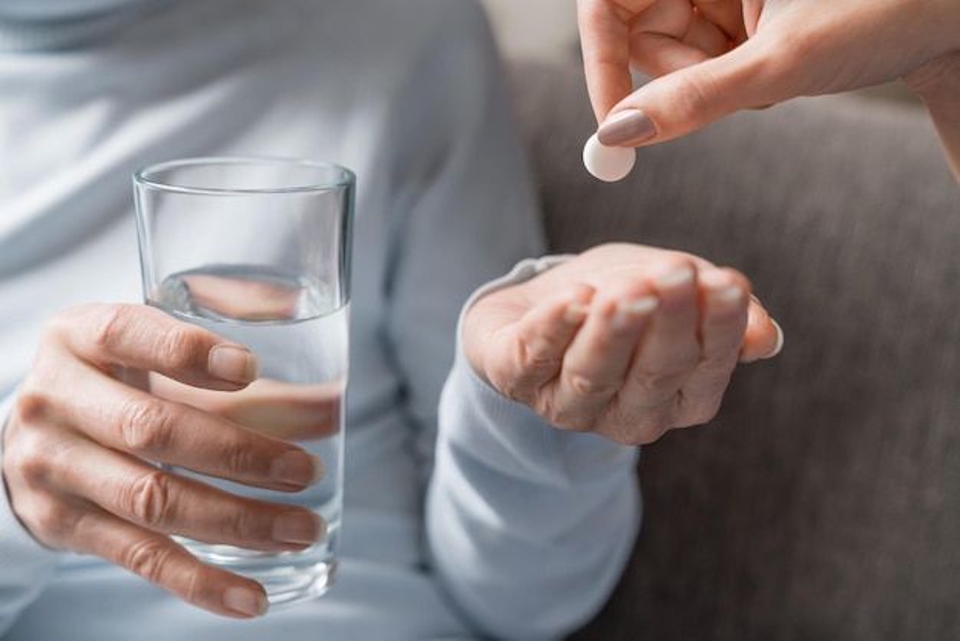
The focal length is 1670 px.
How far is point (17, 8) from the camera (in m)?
0.666
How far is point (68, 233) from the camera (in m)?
0.662
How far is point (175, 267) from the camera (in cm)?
51.1
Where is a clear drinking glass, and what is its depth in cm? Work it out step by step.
Pixel: (263, 305)
Edge pixels: (232, 158), (309, 597)
Size in the image = sqrt((309 - 232)^2 + (597 - 158)^2) = 446 px
Physical size ≈ 13.6 cm
Distance = focal length * physical size / size in the image = 1670 * 13.6 / 446 = 50.9 cm
